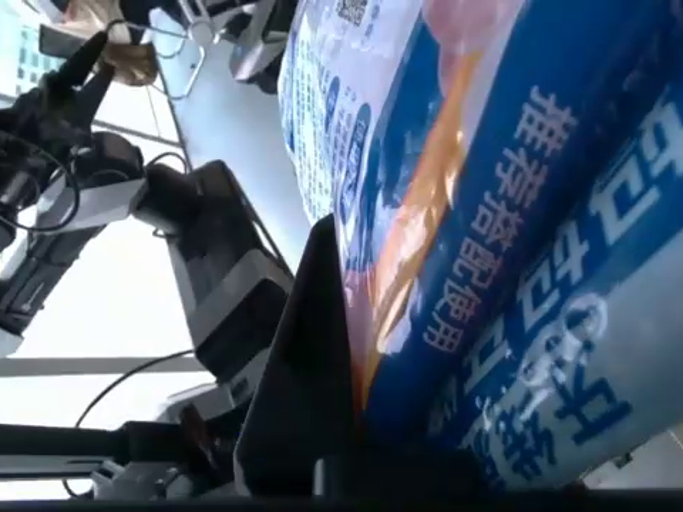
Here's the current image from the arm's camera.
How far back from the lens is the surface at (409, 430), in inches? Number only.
2.9
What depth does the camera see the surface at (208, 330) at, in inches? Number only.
21.8
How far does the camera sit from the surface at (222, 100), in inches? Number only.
100.3
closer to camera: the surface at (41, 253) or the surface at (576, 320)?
surface at (576, 320)
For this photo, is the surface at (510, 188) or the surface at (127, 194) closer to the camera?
surface at (510, 188)
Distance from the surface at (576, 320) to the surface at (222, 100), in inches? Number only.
107.6
